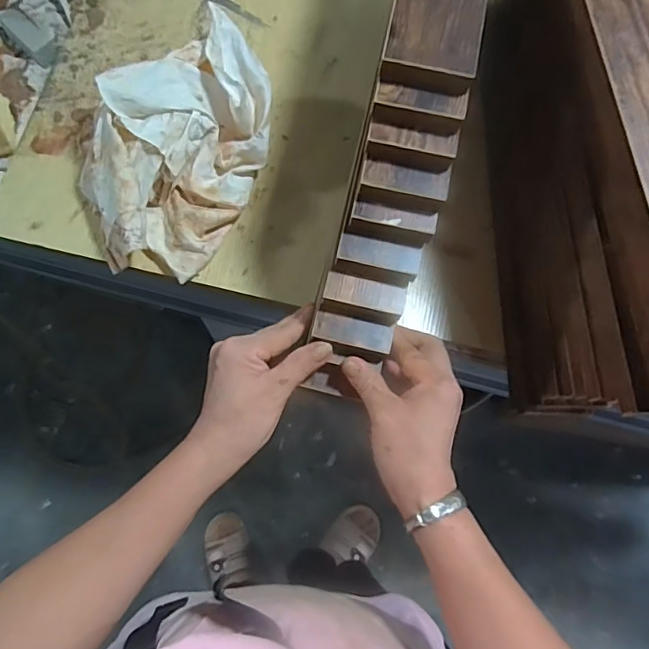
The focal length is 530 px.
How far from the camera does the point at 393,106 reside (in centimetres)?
35.4

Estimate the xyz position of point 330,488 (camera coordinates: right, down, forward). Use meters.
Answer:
(0.011, 0.403, 1.322)

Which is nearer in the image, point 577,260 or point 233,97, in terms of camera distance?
point 577,260

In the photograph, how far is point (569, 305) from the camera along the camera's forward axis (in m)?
0.43

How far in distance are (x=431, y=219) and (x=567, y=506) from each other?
121.2cm

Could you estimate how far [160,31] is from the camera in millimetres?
593

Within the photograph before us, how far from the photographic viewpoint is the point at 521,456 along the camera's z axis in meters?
1.38

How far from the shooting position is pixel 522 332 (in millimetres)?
495

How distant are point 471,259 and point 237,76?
295mm

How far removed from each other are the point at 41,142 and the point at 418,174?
0.41 metres

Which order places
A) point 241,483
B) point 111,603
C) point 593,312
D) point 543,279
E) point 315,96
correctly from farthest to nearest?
point 241,483 > point 315,96 > point 543,279 > point 593,312 > point 111,603

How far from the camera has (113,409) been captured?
1.40m

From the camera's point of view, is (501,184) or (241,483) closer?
(501,184)

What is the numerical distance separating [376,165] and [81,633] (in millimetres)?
352

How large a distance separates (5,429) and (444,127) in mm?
1356

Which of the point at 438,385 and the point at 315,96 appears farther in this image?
the point at 315,96

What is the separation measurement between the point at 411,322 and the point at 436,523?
212mm

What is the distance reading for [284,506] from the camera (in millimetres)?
1301

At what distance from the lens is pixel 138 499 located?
13.92 inches

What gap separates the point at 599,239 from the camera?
39.2 centimetres

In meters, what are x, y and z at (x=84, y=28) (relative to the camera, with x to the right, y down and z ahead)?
(-0.271, -0.332, 0.583)

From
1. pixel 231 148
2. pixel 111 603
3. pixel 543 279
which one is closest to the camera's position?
pixel 111 603

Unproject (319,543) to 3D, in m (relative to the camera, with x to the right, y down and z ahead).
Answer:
(-0.016, 0.522, 1.285)
